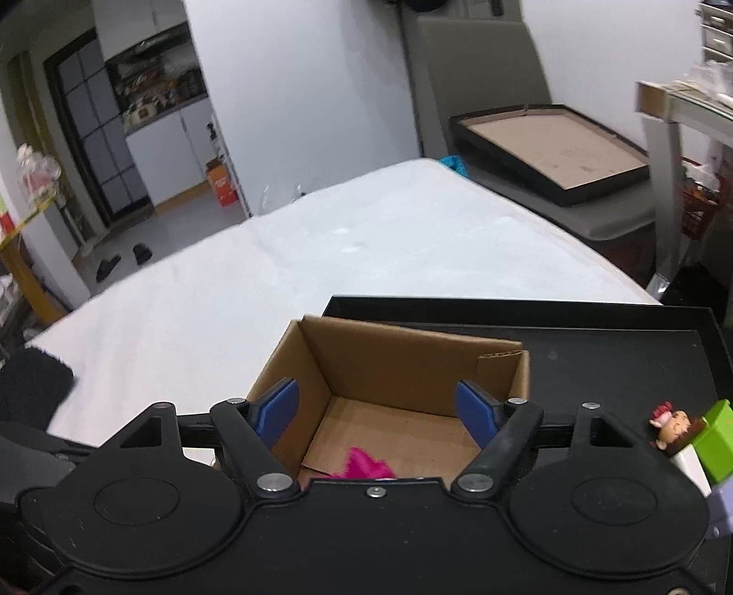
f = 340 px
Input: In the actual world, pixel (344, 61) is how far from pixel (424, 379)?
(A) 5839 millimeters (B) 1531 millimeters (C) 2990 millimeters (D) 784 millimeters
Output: (B)
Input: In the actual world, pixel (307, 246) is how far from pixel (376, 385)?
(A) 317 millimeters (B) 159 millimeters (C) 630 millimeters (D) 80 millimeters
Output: (A)
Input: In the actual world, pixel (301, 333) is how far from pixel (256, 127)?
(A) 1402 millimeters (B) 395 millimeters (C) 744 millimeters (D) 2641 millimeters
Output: (A)
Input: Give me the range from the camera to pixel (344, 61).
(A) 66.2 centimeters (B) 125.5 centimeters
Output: (B)
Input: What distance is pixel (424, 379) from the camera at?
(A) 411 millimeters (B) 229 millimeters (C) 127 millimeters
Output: (B)
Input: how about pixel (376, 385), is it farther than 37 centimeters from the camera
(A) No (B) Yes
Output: (A)
